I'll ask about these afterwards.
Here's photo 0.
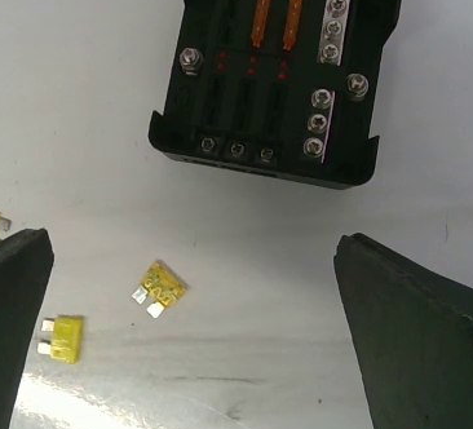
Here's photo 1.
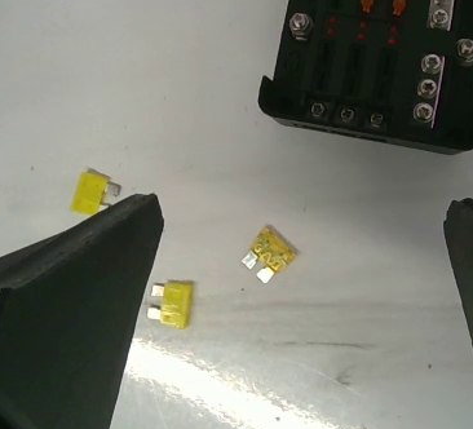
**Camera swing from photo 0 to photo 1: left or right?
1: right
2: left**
2: left

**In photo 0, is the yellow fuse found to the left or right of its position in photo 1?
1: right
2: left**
2: left

